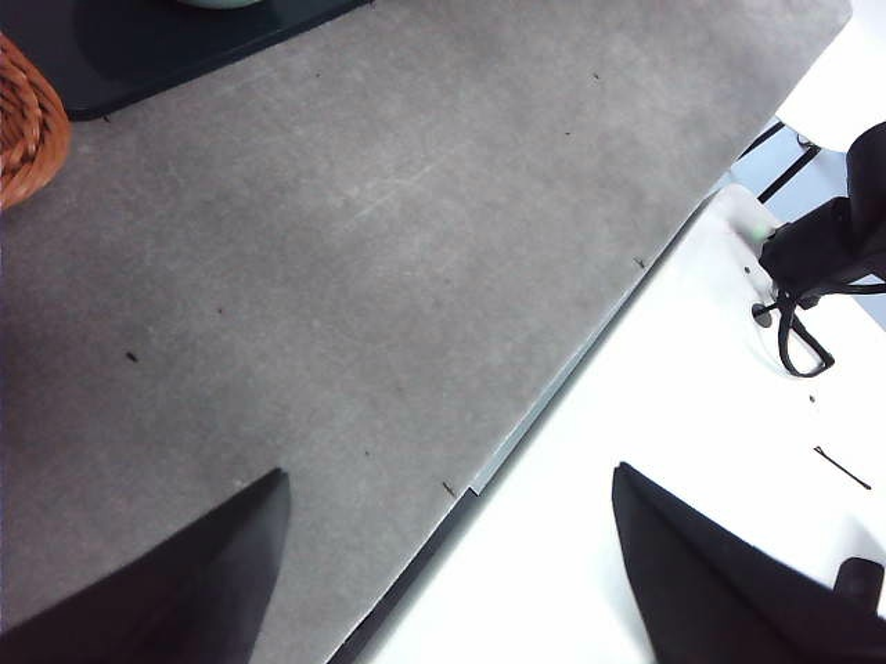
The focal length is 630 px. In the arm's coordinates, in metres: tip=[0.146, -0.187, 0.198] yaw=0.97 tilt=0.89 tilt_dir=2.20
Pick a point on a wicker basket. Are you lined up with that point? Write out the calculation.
Wicker basket: at (35, 127)
Spot straight below the gripper: (296, 576)
Error right in the image ≈ -0.123 m
Error up in the image ≈ 0.139 m
Image right, in the arm's axes = (cos(yaw), sin(yaw)) = (cos(0.97), sin(0.97)) = (0.565, 0.825)
Image up, in the arm's axes = (-sin(yaw), cos(yaw)) = (-0.825, 0.565)
Move = error right × image right + error up × image up = -0.123 × (0.565, 0.825) + 0.139 × (-0.825, 0.565) = (-0.184, -0.023) m
Target = tip + move = (0.146, -0.187) + (-0.184, -0.023) = (-0.038, -0.210) m
Distance to move = √((-0.184)² + (-0.023)²) = 0.185 m
Lined up (within 0.02 m)? 0.185 ≥ 0.02, so no
